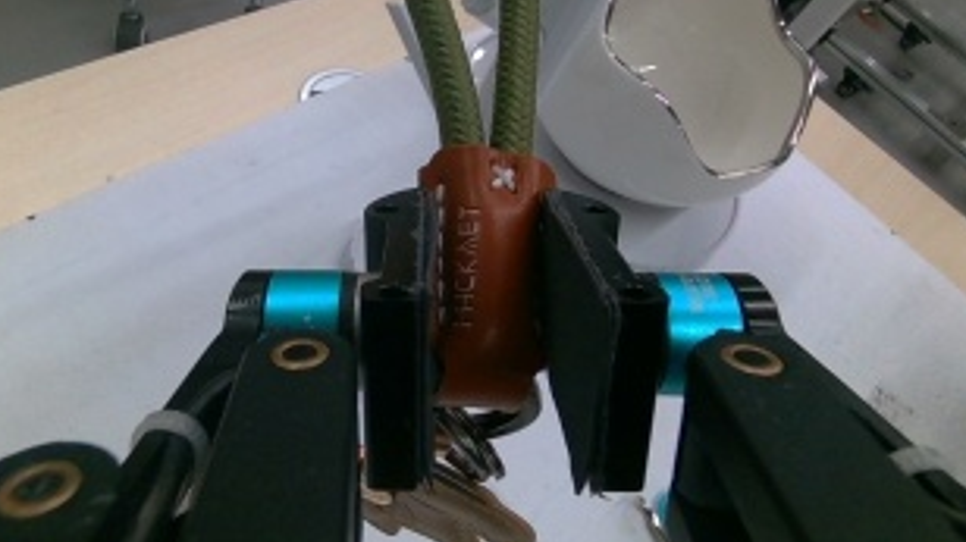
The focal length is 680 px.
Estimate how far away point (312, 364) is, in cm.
6.9
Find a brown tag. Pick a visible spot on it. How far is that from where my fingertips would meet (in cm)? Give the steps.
Where the fingertips would meet: pixel (478, 261), depth ≈ 11.4 cm
Brown tag: pixel (487, 183), depth ≈ 11.4 cm
Ahead = object depth − fingertip depth = 11.4 − 11.4 = 0.0 cm
Right of the fingertips ≈ 0.2 cm
Down from the fingertips ≈ -1.3 cm
Straight-line distance = √(ahead² + right² + down²) = √(0.0² + 0.2² + (-1.3)²) = 1.3 cm
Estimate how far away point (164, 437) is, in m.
0.065
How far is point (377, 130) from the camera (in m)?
0.333
